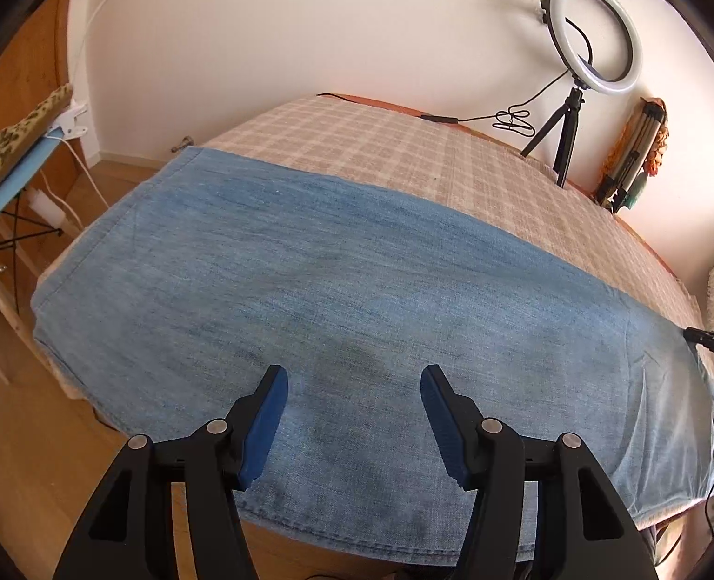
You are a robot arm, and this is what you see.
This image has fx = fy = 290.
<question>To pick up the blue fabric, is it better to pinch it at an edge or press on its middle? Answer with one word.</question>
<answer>Edge</answer>
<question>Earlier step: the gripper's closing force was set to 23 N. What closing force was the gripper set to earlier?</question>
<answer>It was set to 23 N.</answer>
<question>Farther one, pixel column 328, row 151 or pixel column 356, row 78?</question>
<answer>pixel column 356, row 78</answer>
<question>How much distance separates the camera from the beige plaid blanket located at column 407, row 146? Roughly is fine.</question>
<answer>approximately 0.33 m</answer>
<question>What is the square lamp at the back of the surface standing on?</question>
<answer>The lamp is ring-shaped, not square, and it stands on a black tripod.</answer>
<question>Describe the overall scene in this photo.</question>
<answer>A table or similar surface stands against a pale wall, with a beige checked cloth over it and a large piece of blue denim-like fabric spread on top. A ring-shaped lamp on a black stand is at the back, and a wooden-toned floor shows below. Black gripper fingers reach in from the bottom edge.</answer>
